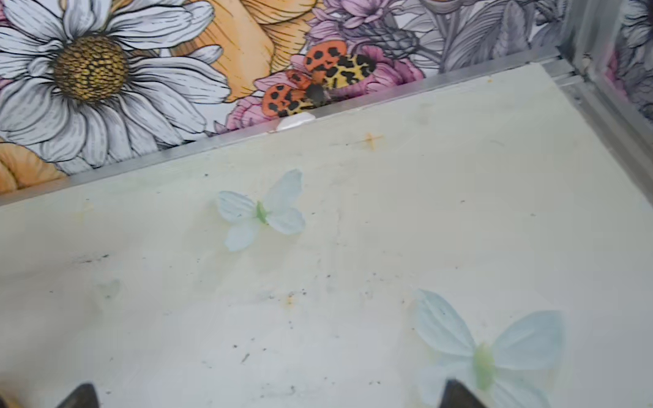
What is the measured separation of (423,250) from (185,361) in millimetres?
233

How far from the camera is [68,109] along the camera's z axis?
19.32 inches

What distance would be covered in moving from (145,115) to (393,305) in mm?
384

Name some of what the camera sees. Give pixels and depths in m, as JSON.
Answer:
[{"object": "printed butterfly", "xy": [486, 354], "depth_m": 0.336}]

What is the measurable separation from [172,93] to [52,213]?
226 mm

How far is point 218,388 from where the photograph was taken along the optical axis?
13.85 inches

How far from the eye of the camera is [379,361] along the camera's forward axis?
1.129ft

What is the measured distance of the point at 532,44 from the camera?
20.97 inches

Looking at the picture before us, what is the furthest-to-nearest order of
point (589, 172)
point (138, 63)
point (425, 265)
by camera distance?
point (138, 63), point (589, 172), point (425, 265)

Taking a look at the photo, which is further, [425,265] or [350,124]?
[350,124]

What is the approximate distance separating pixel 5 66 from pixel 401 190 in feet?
1.57

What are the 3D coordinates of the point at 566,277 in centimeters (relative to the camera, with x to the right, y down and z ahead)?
(18.4, 5.2, 35.9)

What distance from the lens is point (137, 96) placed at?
1.623 feet

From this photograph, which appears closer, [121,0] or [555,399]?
[555,399]

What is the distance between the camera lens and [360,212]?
0.42m

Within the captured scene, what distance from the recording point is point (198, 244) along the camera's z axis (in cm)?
43.8

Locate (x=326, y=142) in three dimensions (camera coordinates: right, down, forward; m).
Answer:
(-0.003, -0.068, 0.487)

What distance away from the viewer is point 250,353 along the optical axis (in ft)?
1.19
